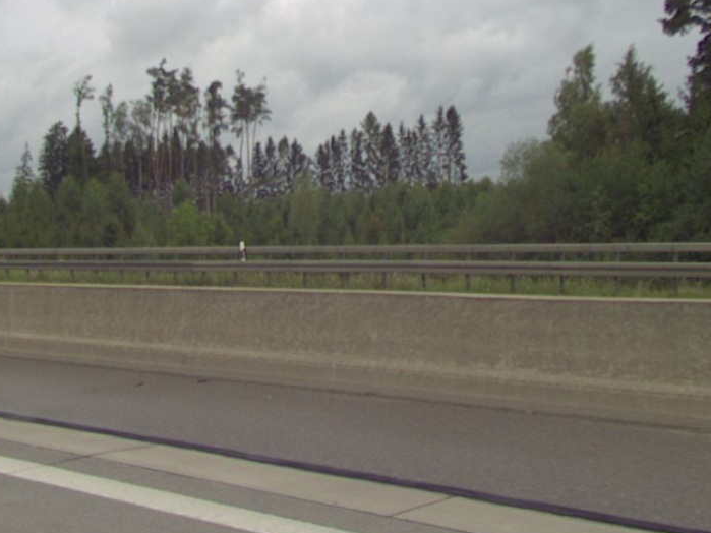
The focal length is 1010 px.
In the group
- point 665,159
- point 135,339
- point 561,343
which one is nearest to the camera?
point 561,343

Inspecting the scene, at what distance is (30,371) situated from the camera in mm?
11365

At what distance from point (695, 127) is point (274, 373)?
49.5m

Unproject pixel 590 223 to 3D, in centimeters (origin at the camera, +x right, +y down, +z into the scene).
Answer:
(1058, -195, 4773)

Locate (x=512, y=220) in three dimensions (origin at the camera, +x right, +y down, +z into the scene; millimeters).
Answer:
(7478, -2192, 50298)

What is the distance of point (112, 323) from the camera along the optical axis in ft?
36.7

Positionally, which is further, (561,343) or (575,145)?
(575,145)

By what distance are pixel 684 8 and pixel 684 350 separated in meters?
56.4

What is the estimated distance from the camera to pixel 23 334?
39.4 feet

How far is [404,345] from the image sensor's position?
29.5 feet

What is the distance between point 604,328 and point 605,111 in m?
48.0

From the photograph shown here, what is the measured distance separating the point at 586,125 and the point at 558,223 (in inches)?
330

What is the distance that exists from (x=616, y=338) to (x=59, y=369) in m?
6.35

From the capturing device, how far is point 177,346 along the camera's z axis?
34.6ft

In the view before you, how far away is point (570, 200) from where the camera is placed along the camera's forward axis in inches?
1921

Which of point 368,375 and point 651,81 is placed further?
point 651,81

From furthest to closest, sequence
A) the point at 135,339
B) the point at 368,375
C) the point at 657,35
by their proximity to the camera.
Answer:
the point at 657,35 → the point at 135,339 → the point at 368,375

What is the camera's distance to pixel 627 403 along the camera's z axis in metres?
7.75

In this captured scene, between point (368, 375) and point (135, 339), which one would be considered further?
point (135, 339)

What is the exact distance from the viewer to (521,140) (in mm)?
52610

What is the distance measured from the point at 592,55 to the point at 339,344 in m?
55.6

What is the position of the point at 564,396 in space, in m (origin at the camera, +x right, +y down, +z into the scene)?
(1.58, 0.96, 8.07)

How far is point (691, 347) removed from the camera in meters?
7.60
